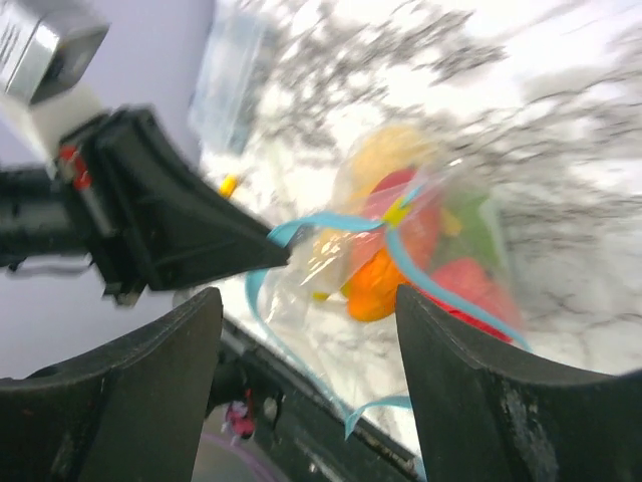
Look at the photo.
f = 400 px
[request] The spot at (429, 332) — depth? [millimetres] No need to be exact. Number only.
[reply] 99
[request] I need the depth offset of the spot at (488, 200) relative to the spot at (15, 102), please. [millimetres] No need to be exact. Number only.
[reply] 159
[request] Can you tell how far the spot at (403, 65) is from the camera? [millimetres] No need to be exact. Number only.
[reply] 398
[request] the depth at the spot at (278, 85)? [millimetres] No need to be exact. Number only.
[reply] 557
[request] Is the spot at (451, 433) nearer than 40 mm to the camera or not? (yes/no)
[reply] No.
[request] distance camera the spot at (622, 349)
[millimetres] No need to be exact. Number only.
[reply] 265
